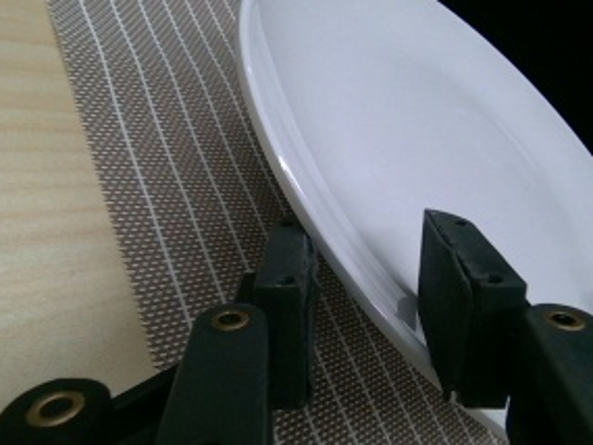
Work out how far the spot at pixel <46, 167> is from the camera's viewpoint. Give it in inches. Around 5.3 in.
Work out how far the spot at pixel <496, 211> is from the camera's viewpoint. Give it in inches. Around 7.3 in.
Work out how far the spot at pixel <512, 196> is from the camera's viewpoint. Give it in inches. Around 7.7 in.
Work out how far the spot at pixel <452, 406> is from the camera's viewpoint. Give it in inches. Around 6.6 in.
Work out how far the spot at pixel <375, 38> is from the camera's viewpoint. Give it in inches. Around 7.4 in.
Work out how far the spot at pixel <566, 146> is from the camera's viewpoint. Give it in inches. Around 8.8 in.
